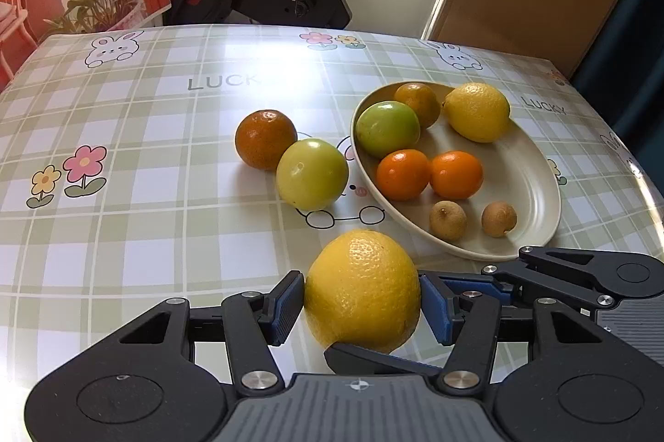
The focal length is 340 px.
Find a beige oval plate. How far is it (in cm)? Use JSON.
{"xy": [532, 173], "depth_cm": 29.5}
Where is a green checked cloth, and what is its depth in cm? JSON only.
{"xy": [138, 145], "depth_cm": 22.4}
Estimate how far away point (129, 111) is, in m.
0.242
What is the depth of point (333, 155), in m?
0.208
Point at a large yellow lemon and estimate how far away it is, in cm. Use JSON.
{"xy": [363, 292], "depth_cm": 12.3}
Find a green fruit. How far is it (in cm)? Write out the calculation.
Position in the image: (312, 175)
Opposite edges: (295, 208), (328, 142)
Apparent size = √((328 - 295)² + (208 - 142)²) = 74 px
Real size ≈ 4.5 cm
Distance from the camera = focal length · real size / apparent size = 340 · 4.5 / 74 = 20.7 cm
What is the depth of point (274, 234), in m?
0.212
